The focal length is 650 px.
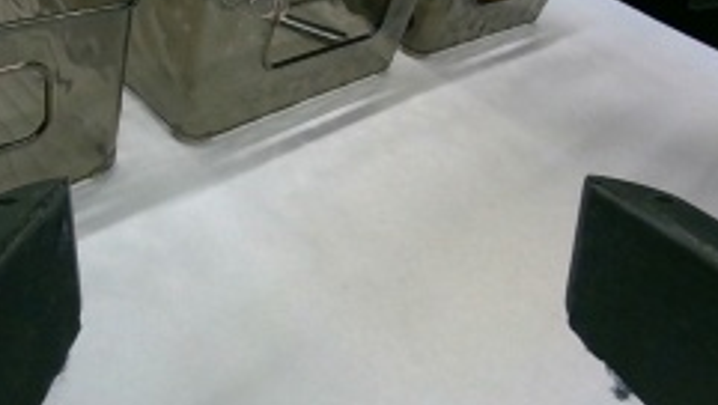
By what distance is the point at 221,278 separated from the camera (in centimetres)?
23.0

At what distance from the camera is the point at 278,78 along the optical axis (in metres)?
0.289

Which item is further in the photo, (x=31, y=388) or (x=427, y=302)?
(x=427, y=302)

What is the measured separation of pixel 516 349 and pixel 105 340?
0.147m

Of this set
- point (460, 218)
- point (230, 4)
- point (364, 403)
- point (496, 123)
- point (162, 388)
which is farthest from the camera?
point (496, 123)

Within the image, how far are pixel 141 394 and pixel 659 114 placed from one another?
377mm

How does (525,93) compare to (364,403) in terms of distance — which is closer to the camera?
(364,403)

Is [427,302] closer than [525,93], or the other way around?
[427,302]

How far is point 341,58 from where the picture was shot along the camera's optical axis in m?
0.321

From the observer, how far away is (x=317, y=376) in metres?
0.214

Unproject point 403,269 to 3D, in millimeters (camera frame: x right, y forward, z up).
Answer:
(17, 263, -26)

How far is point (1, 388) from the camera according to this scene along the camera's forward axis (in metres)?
0.073

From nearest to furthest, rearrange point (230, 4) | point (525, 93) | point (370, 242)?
1. point (230, 4)
2. point (370, 242)
3. point (525, 93)

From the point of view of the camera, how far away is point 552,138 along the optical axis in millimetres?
375

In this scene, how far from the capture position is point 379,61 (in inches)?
13.94

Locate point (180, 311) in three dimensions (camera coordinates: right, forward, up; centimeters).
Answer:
(-6.0, 21.4, -3.7)

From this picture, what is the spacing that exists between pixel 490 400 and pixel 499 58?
0.860ft

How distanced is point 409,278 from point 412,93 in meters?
0.139

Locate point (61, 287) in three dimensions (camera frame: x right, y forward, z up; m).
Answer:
(-0.044, 0.091, -0.013)

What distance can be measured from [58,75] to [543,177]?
0.791 feet

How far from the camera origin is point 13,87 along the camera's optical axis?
9.71 inches

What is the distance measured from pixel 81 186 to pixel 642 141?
1.053 ft

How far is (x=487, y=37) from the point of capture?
44.7 cm
